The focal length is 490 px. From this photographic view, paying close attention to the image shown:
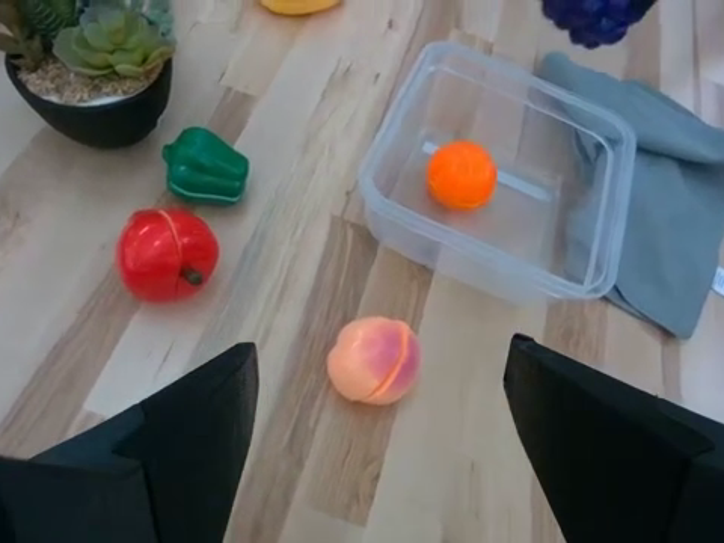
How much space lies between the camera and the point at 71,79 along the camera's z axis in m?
0.29

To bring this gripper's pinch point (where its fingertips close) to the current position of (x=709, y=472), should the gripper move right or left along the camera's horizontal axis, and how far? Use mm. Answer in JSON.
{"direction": "right", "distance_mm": 35}

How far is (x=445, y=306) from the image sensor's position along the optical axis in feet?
1.14

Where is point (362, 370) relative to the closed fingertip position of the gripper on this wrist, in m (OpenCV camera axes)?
(-0.004, 0.035, 0.166)

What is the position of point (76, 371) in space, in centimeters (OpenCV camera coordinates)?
(-16.8, 5.9, 27.5)

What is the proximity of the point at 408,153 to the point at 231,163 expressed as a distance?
149 mm

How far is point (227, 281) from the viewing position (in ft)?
1.05

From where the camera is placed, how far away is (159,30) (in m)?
0.32

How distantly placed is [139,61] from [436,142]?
9.26 inches

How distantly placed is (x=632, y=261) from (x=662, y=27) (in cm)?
35.3

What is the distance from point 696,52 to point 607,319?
38.6cm

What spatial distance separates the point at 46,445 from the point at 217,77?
0.987ft

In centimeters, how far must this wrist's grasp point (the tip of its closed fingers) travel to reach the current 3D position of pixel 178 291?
20.6

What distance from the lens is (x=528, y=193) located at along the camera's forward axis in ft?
1.35

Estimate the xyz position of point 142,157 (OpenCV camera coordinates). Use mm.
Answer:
(-162, -84, 351)

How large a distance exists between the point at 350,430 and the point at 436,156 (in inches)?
8.11

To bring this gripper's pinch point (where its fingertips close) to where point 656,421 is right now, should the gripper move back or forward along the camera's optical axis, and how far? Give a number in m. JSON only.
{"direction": "back", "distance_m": 0.041}

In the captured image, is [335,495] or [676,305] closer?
[335,495]

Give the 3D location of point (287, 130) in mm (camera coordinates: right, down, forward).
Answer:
(-61, -113, 390)

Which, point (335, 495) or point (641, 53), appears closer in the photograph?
point (335, 495)

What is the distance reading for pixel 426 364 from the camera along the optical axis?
32.5 cm

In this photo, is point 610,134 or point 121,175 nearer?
point 121,175

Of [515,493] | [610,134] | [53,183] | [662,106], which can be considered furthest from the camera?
[662,106]

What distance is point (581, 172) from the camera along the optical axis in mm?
423

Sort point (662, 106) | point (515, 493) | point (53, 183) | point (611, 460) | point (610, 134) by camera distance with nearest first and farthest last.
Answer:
1. point (611, 460)
2. point (515, 493)
3. point (53, 183)
4. point (610, 134)
5. point (662, 106)

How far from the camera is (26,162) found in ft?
1.08

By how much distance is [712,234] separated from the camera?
42.0 centimetres
